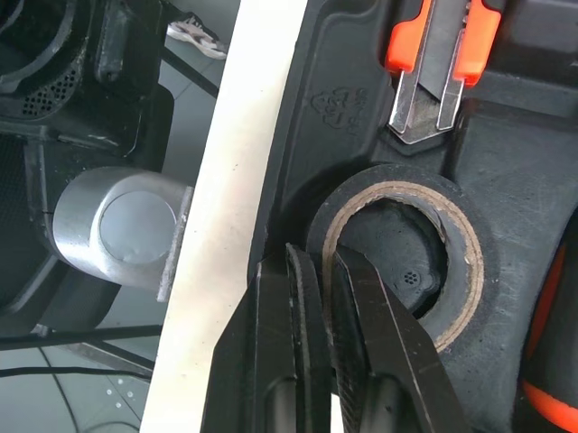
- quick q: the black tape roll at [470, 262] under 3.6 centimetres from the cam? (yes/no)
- No.
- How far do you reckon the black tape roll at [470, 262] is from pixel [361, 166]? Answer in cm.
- 4.0 centimetres.
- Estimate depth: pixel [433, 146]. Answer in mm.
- 105 millimetres.
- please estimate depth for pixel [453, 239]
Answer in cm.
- 8.9 centimetres.
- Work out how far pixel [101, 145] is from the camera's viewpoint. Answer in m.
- 0.290 metres.
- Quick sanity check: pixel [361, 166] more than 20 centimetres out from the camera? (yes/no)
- No.
